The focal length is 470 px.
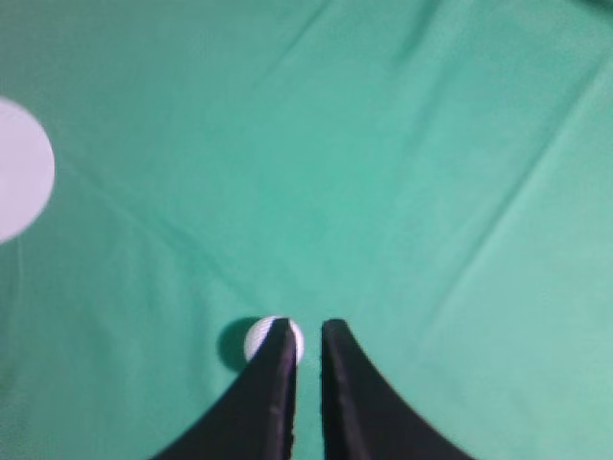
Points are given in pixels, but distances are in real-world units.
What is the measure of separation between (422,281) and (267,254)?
0.12m

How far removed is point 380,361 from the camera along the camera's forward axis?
0.34 metres

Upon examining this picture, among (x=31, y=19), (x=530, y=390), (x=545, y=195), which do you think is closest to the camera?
(x=530, y=390)

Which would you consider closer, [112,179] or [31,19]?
[112,179]

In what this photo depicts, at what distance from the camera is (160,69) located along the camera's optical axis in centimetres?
40.7

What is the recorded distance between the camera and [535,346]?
1.129 feet

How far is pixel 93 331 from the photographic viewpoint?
1.176 feet

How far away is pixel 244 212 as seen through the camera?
375 mm

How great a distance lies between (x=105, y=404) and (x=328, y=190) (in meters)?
0.23

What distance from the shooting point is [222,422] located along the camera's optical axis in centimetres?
7.2

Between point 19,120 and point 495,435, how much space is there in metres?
0.44

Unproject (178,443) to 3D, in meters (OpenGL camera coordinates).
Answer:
(-0.018, -0.032, -0.066)

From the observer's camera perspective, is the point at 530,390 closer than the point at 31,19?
Yes

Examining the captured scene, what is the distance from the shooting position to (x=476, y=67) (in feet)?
1.29

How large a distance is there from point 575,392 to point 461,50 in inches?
10.96

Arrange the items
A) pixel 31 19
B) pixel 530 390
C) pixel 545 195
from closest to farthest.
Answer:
pixel 530 390, pixel 545 195, pixel 31 19

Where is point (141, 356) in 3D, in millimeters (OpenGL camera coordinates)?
(-125, -107, -353)

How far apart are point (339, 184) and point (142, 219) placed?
16.0 centimetres

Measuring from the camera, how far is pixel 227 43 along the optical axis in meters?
0.41

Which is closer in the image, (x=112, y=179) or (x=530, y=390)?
(x=530, y=390)

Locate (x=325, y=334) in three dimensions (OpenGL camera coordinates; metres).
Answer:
(0.004, -0.027, -0.105)

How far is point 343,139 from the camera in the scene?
0.39 metres

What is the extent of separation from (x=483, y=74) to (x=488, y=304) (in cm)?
18.8
